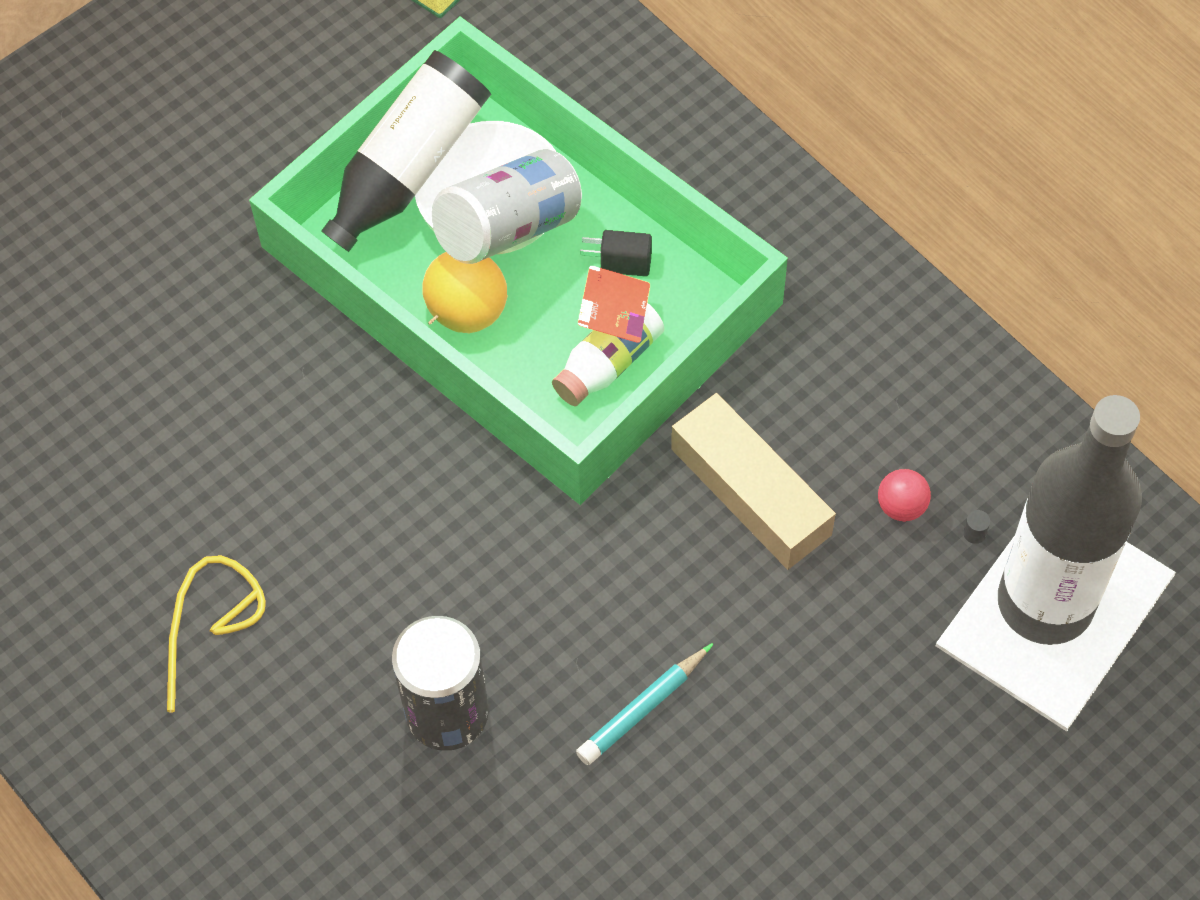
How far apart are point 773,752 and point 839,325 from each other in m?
0.39

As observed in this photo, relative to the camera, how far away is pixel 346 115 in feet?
6.68

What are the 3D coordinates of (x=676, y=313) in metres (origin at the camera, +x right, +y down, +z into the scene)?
(0.066, -0.118, 2.024)

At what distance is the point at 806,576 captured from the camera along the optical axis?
1.91 m

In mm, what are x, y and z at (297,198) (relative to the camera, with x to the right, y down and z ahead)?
(-263, -219, 2038)

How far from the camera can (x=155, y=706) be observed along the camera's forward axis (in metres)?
1.87

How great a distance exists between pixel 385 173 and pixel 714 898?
0.66m

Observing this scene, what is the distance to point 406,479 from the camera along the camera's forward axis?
6.422ft

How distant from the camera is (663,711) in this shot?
1.86 metres

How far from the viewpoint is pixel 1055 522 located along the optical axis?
1.63m

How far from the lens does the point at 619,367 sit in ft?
6.46

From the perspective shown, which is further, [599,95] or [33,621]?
[599,95]

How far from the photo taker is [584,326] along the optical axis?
6.334 feet

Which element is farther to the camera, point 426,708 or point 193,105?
point 193,105

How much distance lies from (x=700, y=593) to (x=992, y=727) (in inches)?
10.08

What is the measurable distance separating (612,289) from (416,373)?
0.18 m

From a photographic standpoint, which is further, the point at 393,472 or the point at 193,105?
the point at 193,105
